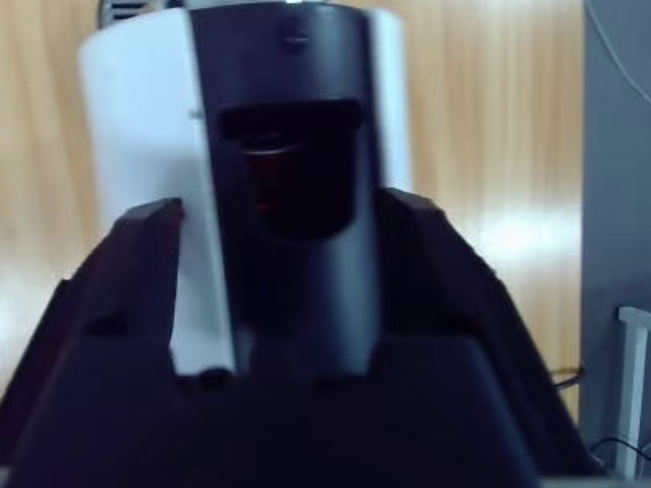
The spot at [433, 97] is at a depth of 394 mm.
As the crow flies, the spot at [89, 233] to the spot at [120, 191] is 199 mm.
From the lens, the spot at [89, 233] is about 299 mm away.
